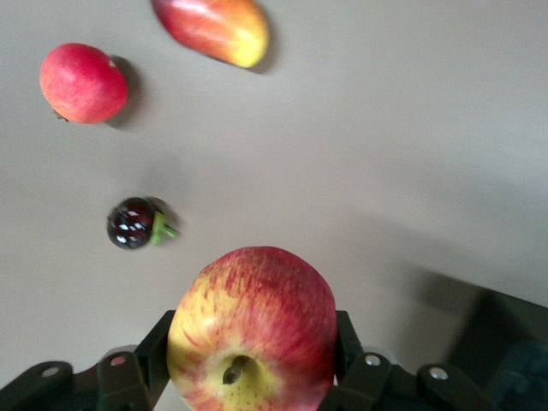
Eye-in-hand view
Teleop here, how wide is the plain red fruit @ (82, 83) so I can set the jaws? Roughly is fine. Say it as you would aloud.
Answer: Seven centimetres
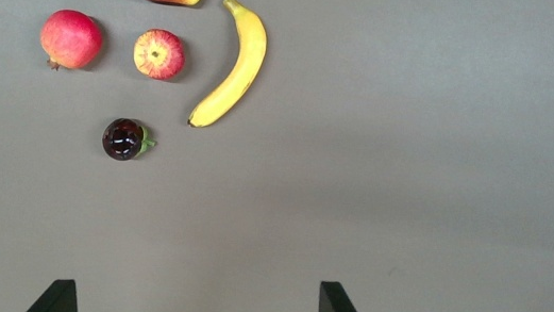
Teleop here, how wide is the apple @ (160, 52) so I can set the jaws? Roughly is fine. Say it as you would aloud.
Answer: Seven centimetres
